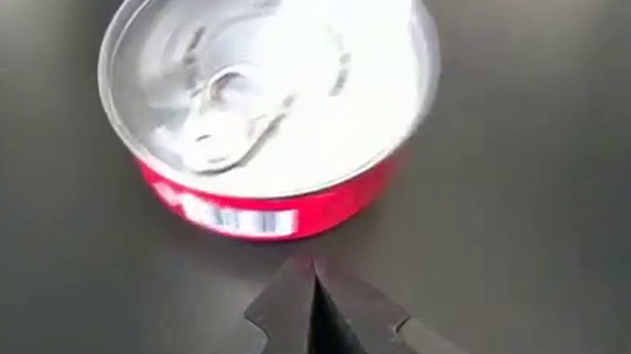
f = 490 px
<question>Give me the depth of the spot at pixel column 571, row 147. Report lengths in cm.</question>
<answer>16.1cm</answer>
<question>Using depth, how far is the spot at pixel column 559, row 158 from the spot at pixel column 69, row 90, in cm?</question>
<answer>16.0cm</answer>
<question>Given the spot at pixel column 223, row 3 and the spot at pixel column 559, row 158, return the one farther from the camera.</question>
<answer>the spot at pixel column 559, row 158</answer>
<question>How far does the camera sit from the spot at pixel column 63, row 173, in cm?</question>
<answer>14.3cm</answer>
<question>The spot at pixel column 63, row 173 is how far from the spot at pixel column 223, row 3, in cm?</question>
<answer>7.1cm</answer>
<question>What distance separates the spot at pixel column 143, row 230 from the camera, in cm?</question>
<answer>13.7cm</answer>
